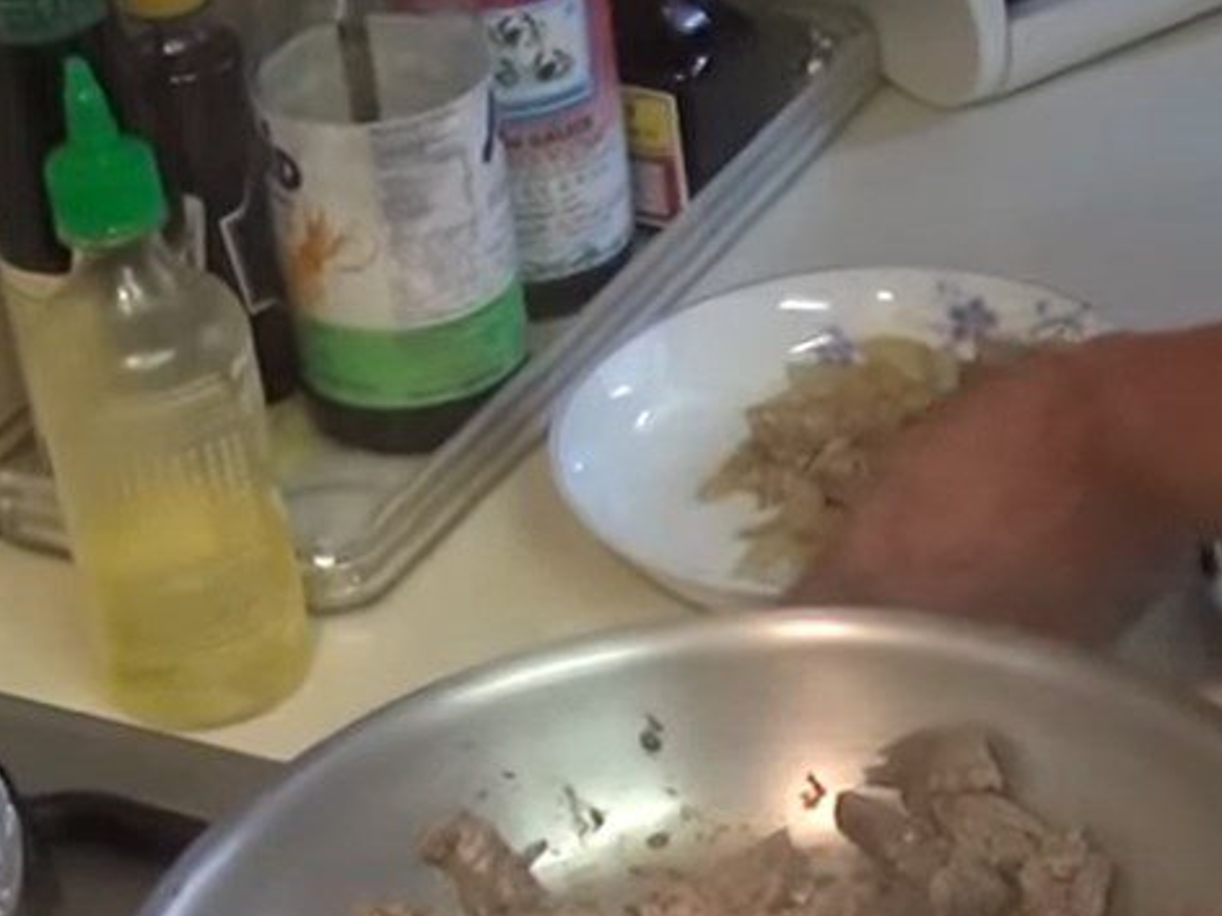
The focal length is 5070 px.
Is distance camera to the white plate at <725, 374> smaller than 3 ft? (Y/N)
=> N
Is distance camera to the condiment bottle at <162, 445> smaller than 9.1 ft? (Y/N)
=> Y
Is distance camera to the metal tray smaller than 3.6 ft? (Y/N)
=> N
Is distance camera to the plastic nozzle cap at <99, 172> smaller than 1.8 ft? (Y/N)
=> N
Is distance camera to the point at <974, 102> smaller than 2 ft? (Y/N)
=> N
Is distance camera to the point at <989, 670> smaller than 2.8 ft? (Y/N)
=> N
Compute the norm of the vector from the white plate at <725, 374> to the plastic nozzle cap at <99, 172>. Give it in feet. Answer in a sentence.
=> The real-world distance between the white plate at <725, 374> and the plastic nozzle cap at <99, 172> is approximately 0.9 ft.
